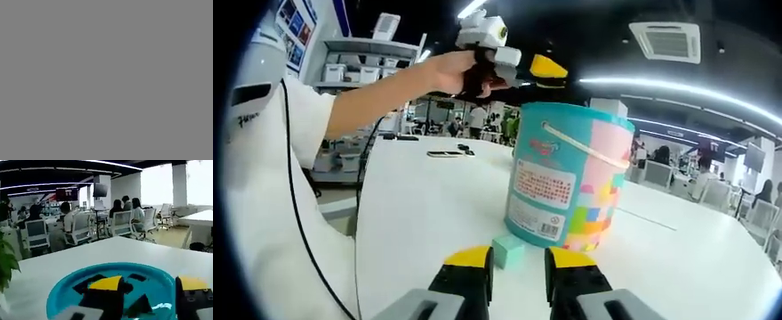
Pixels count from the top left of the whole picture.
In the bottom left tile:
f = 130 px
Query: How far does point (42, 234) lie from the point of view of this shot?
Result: I'd estimate 2.38 m.
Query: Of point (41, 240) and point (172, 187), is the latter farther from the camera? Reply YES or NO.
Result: YES
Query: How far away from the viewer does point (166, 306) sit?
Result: Roughly 0.14 m from the viewpoint.
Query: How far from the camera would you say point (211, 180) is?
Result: That's 2.94 m.
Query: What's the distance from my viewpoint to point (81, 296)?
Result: Estimated at 0.19 m.
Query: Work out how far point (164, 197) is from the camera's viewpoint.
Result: The camera is 4.59 m from point (164, 197).
